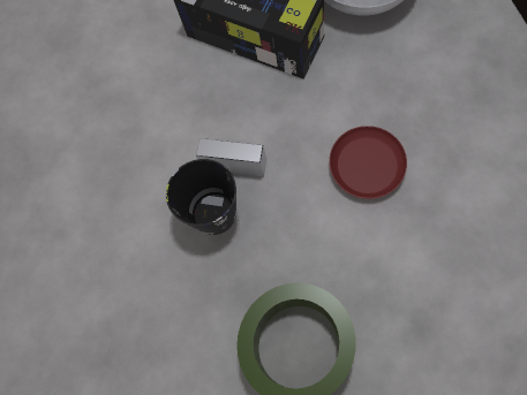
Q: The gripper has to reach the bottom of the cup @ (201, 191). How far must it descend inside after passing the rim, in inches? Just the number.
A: 2.9
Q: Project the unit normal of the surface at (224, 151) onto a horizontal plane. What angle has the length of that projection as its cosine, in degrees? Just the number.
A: 90
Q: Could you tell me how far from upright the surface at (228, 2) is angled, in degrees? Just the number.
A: 90
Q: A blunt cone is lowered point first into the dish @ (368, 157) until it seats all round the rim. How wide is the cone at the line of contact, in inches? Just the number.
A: 3.1
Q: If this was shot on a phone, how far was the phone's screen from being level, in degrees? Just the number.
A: 18
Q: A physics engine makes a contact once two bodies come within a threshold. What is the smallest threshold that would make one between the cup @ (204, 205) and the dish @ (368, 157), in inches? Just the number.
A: 4.0
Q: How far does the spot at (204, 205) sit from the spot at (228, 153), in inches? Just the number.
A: 2.5
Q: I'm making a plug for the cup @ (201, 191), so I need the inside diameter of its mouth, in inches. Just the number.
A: 2.4
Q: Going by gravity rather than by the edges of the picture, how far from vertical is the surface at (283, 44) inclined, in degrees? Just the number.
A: 0
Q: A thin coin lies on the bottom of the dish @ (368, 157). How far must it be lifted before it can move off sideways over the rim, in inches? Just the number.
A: 0.4
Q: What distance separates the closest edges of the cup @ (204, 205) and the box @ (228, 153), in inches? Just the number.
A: 0.7
